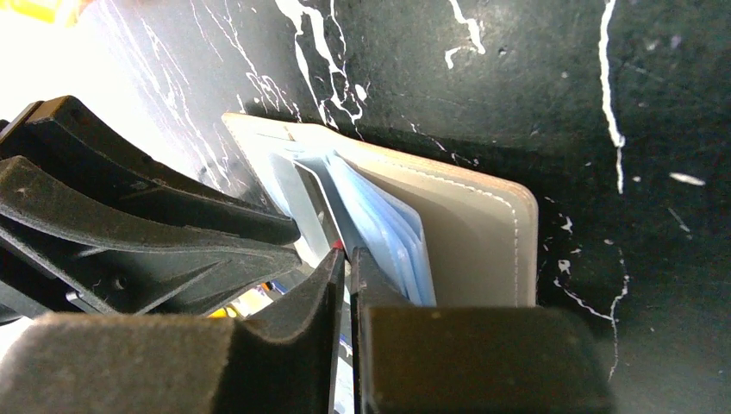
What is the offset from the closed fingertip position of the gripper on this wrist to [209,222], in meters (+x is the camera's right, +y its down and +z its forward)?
(-0.072, -0.012, 0.041)

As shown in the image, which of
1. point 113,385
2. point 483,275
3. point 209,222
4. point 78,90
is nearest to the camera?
point 113,385

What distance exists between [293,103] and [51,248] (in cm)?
10.4

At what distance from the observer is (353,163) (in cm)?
12.4

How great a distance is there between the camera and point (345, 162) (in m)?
0.13

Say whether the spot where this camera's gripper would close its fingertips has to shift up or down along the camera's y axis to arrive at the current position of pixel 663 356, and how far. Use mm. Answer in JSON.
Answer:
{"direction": "down", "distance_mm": 17}

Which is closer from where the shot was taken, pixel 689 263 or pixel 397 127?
pixel 689 263

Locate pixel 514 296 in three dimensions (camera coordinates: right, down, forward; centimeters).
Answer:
(4.2, 2.4, 10.6)

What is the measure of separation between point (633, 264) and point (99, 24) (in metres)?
0.37

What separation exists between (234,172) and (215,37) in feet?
0.37

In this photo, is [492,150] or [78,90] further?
[78,90]

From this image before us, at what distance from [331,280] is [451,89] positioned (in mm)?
59

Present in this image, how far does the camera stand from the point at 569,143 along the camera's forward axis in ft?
0.24

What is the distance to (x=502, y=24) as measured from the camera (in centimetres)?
7.0

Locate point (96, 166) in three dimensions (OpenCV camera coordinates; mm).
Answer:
(-118, -20, 161)

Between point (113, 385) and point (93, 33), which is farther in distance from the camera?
point (93, 33)

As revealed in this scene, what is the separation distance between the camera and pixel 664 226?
7.0 cm

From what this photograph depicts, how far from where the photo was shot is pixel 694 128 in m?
0.06

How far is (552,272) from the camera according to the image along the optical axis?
3.84 inches

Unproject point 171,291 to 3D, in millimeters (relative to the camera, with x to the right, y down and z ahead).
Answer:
(-90, 37, 172)

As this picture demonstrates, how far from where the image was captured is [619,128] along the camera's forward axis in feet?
0.22

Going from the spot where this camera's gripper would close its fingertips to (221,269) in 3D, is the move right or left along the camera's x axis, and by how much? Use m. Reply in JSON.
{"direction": "left", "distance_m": 0.062}

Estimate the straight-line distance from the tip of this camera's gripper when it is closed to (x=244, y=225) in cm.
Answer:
7.4

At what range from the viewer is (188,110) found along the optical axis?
24.7cm

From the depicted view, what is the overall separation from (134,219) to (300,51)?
0.10 m

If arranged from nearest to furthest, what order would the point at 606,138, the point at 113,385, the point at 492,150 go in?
1. the point at 113,385
2. the point at 606,138
3. the point at 492,150

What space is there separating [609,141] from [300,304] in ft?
0.23
